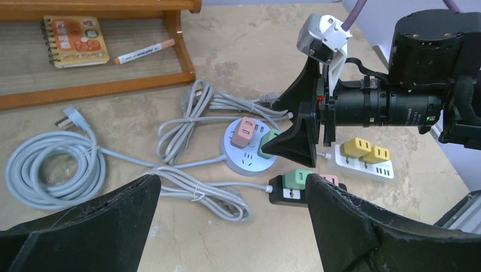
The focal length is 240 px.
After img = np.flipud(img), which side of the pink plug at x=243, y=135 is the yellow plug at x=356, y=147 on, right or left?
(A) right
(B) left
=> A
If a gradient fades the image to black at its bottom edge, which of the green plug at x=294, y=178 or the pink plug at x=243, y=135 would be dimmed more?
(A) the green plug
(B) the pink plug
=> A
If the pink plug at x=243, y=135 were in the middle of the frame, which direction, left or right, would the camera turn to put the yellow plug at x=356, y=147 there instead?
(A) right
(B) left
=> A
